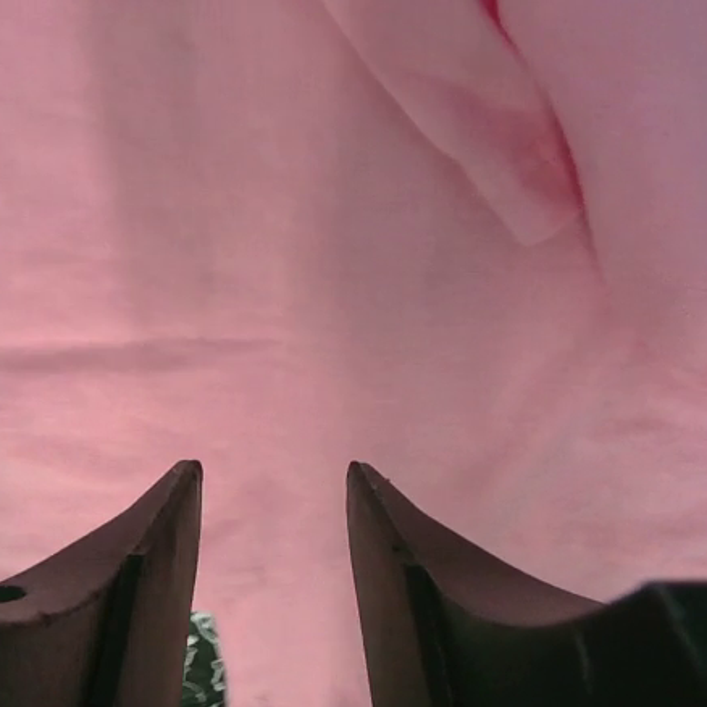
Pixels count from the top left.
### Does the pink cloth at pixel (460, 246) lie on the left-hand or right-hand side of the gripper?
right

